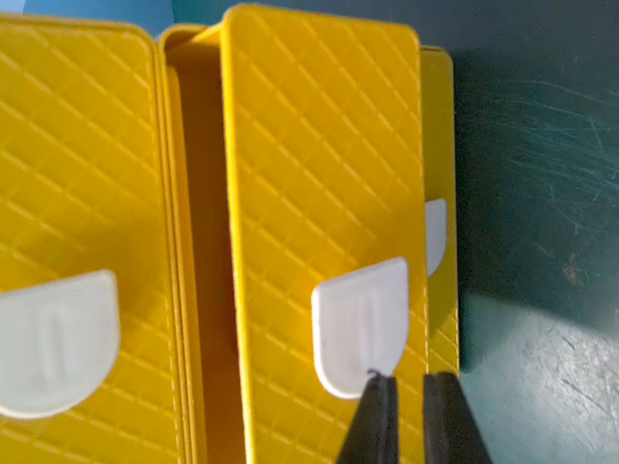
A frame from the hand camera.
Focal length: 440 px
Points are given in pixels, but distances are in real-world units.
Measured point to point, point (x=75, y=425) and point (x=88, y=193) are 7.0 centimeters apart.
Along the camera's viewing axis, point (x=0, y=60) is 14.0 centimeters out.
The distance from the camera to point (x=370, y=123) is 13.9 centimeters.
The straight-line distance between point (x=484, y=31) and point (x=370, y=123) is 11.8 centimeters.
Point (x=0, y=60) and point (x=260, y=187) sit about 8.2 centimeters from each other.
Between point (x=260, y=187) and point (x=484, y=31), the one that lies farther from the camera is point (x=484, y=31).
